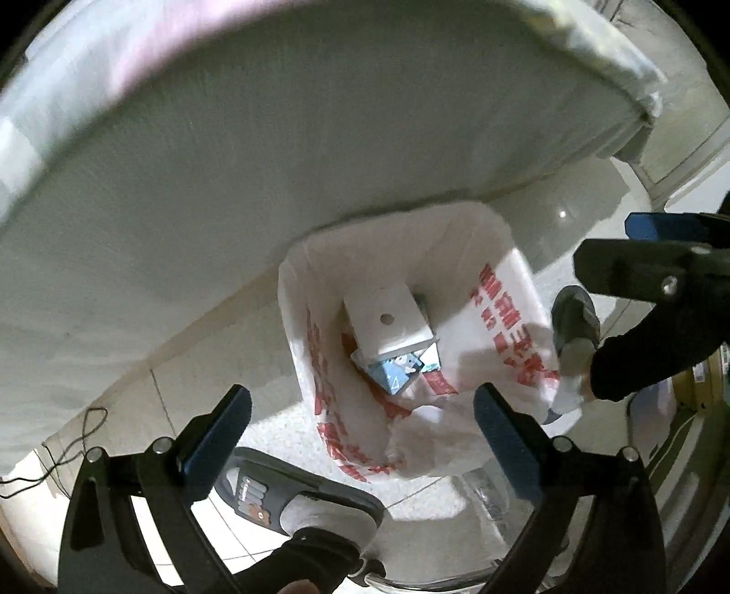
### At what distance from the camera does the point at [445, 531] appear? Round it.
about 0.36 m

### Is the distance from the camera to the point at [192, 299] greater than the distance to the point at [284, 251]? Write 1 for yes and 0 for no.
0

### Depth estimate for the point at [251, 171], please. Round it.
about 0.10 m

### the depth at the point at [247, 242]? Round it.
about 0.16 m

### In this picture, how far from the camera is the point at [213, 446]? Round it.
about 0.07 m

